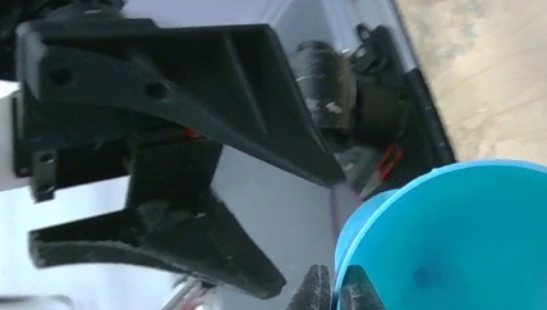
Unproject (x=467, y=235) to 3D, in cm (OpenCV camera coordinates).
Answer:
(5.6, 2.3, 15.4)

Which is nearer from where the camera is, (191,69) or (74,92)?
(74,92)

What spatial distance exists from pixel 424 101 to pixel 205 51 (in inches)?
13.38

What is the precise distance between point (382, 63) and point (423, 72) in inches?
2.02

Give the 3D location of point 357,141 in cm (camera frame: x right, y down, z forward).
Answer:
(8.0, -1.2, 52.5)

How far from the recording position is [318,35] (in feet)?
2.31

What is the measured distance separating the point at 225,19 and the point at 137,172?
22.72 inches

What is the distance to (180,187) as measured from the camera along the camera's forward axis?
310mm

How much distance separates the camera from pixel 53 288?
249.7cm

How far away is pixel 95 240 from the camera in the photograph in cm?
28.2

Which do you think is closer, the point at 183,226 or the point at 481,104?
the point at 183,226

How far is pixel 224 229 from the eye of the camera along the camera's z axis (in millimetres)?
307

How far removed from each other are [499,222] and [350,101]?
1.123ft

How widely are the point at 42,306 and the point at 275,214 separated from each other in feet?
6.61

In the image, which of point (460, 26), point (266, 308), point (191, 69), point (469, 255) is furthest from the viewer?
point (266, 308)

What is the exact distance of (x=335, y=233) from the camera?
63.4 cm

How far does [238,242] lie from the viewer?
30.2 cm

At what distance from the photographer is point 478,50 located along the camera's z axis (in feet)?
1.60

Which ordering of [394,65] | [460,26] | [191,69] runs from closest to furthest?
[191,69] < [460,26] < [394,65]

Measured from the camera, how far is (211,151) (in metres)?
0.31

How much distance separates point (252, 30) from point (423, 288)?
0.14 m

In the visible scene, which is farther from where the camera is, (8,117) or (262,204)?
(262,204)

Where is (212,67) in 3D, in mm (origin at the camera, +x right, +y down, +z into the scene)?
(-24, -36, 241)
